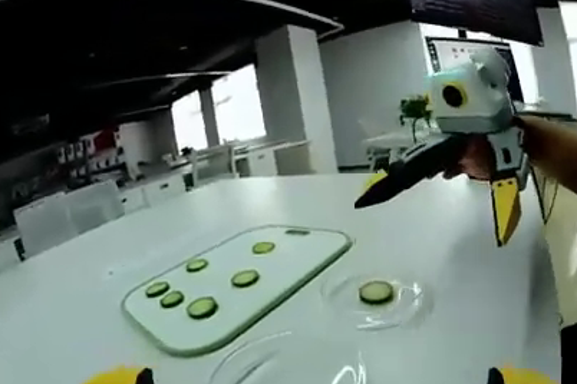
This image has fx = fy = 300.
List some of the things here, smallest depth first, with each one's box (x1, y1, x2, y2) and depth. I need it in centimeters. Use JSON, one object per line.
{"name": "green cucumber slice", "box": [359, 281, 395, 305], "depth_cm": 28.1}
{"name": "green cucumber slice", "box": [187, 297, 218, 320], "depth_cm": 28.9}
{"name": "clear glass bowl", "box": [322, 269, 428, 330], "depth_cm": 30.5}
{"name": "green cucumber slice", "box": [231, 269, 260, 288], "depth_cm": 34.3}
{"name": "green cucumber slice", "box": [145, 281, 171, 298], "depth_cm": 34.4}
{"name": "white cutting board", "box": [123, 226, 352, 355], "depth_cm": 39.1}
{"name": "green potted plant", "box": [399, 95, 432, 143], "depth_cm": 263.7}
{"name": "office chair", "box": [189, 145, 238, 188], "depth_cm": 298.8}

